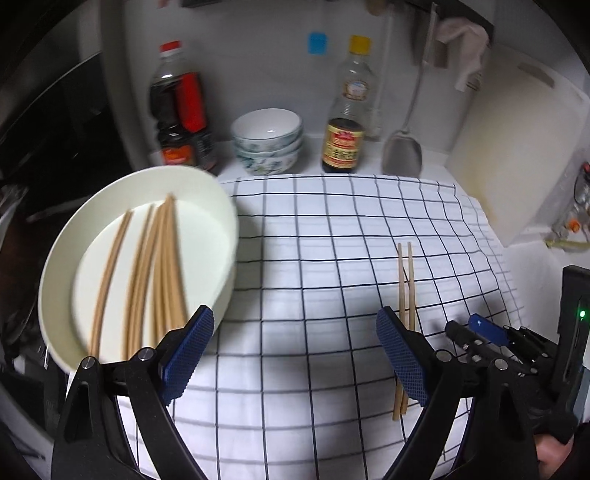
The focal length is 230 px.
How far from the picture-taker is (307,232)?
0.316 m

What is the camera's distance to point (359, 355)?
0.213 metres

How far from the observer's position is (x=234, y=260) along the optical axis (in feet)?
0.624

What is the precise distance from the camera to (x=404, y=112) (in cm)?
38.8

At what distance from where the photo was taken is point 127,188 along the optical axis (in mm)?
275

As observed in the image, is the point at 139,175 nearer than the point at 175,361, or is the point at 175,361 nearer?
the point at 175,361

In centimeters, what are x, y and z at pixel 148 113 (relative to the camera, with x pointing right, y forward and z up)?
(-29.3, 33.5, 25.6)

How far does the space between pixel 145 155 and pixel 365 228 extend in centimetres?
45.4

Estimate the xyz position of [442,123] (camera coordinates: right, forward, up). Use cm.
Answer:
(34.5, 40.3, 27.7)

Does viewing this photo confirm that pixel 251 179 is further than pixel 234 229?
Yes

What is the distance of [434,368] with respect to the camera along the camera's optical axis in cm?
6.1

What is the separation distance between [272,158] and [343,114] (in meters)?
0.138

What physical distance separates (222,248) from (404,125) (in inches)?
15.57

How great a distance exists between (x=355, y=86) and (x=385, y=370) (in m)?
0.374

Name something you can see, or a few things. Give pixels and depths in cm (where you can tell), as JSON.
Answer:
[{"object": "white cutting board", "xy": [517, 147]}, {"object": "checked cloth", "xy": [332, 229], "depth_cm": 32.2}, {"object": "metal spatula", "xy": [403, 147], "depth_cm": 36.7}, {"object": "dark sauce bottle", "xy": [180, 121], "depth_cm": 29.2}, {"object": "white bowl", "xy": [221, 207], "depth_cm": 26.3}, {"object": "soy sauce bottle", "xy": [347, 114], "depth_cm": 32.3}]

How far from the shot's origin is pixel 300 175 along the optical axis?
368mm

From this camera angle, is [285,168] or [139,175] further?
[285,168]

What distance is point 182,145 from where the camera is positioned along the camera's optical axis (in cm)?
30.5
